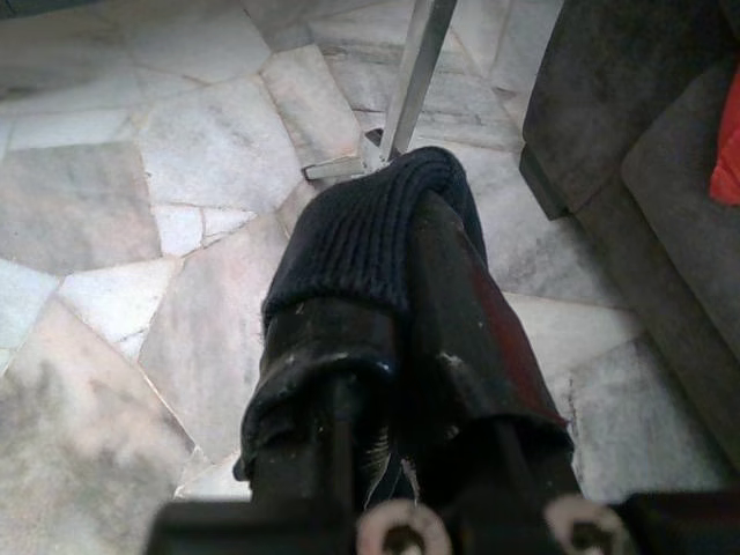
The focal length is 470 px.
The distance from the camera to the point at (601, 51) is 544 mm.
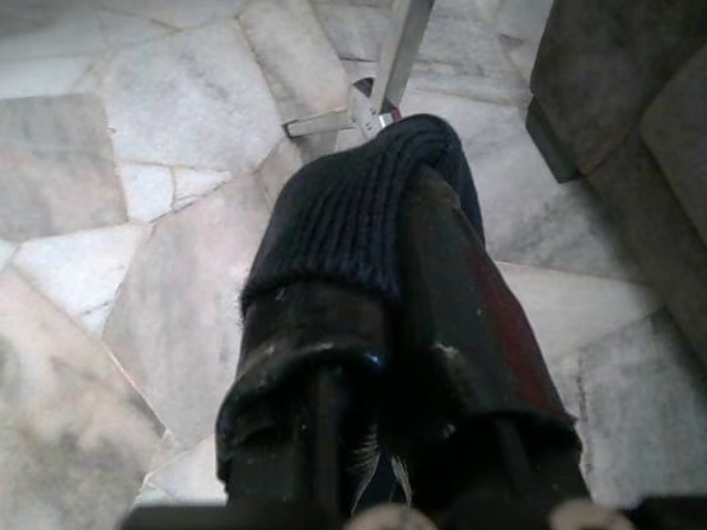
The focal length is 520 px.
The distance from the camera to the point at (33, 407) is 658 mm.
